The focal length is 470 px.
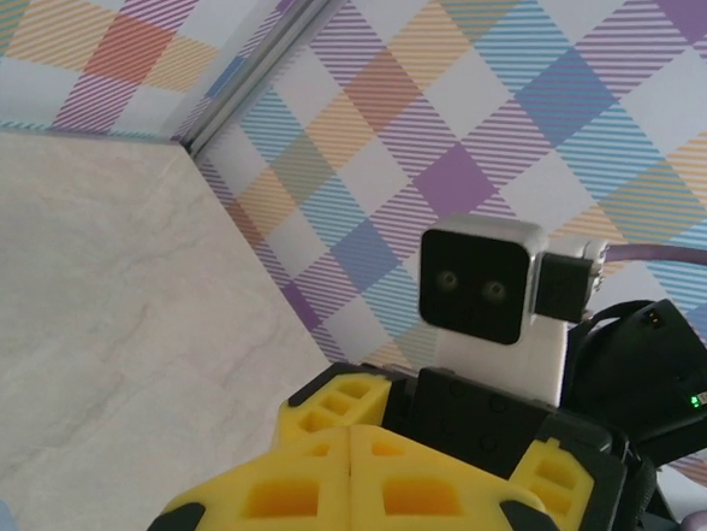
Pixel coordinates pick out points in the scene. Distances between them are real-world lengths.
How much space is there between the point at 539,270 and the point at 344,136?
0.61 metres

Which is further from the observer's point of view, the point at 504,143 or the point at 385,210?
the point at 385,210

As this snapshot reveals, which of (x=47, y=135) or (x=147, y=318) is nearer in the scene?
(x=147, y=318)

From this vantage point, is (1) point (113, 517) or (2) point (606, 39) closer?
(1) point (113, 517)

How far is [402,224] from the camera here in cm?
72.3

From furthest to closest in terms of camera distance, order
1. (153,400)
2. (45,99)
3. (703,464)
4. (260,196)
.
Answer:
(260,196) > (703,464) > (45,99) > (153,400)

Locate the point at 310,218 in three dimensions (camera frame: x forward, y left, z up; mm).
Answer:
(782, 71, 77)

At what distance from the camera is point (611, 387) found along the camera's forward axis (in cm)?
21.8

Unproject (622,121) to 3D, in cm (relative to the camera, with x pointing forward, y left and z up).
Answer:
(59.2, -33.6, 18.0)

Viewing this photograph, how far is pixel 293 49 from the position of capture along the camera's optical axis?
735mm

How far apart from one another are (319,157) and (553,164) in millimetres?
348

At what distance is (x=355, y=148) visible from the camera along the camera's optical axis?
73.3cm

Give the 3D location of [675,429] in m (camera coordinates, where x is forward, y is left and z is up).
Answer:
(0.213, -0.146, -0.074)

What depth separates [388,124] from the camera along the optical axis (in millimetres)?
706

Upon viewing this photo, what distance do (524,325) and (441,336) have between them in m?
0.04

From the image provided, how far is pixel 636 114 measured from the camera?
23.04 inches

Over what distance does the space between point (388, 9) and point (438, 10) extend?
7.2cm

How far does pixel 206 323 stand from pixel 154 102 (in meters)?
0.35

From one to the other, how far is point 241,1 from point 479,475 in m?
0.70

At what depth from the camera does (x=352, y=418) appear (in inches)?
6.12

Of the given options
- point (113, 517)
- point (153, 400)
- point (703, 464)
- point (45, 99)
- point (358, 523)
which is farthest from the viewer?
point (703, 464)

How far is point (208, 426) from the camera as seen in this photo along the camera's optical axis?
49.3 cm

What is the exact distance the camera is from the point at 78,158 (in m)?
0.58
